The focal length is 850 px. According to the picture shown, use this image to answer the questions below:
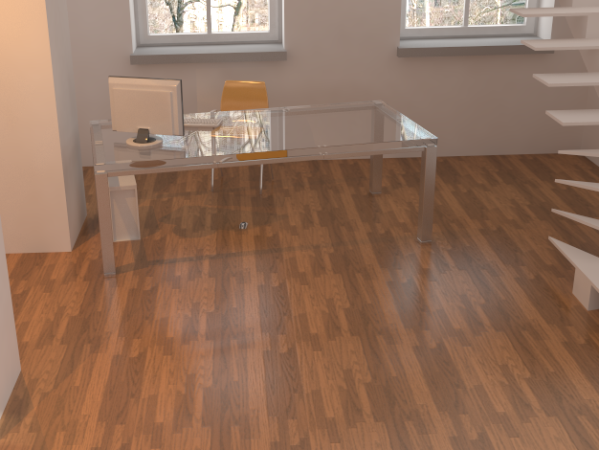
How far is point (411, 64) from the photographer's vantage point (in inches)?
292

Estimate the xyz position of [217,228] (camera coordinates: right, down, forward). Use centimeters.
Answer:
(-60, 2, 616)

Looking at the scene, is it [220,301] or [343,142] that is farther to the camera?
[343,142]

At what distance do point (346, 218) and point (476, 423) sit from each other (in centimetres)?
260

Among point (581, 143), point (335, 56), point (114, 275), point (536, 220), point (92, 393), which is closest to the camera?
point (92, 393)

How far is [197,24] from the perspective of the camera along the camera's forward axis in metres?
9.19

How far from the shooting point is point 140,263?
5.58m

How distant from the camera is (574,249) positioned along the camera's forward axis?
5.36m

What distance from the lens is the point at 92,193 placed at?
6.84m

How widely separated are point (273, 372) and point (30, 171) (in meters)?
2.31

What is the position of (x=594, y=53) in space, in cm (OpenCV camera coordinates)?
(199, -116, 587)

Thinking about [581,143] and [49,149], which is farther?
[581,143]

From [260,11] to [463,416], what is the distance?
244 inches

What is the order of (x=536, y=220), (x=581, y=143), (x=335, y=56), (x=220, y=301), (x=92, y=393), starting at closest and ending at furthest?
(x=92, y=393) < (x=220, y=301) < (x=536, y=220) < (x=335, y=56) < (x=581, y=143)

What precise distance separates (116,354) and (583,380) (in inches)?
94.0

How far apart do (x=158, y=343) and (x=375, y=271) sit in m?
1.57

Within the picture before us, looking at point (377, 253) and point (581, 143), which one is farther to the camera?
point (581, 143)

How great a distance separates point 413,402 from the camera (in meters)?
4.12

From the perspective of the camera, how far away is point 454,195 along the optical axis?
6.80m

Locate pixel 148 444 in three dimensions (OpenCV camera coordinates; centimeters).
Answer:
(-68, 98, 378)

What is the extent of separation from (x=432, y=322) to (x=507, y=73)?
3.42m

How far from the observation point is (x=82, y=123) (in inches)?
290

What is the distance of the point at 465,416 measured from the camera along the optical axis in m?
4.02
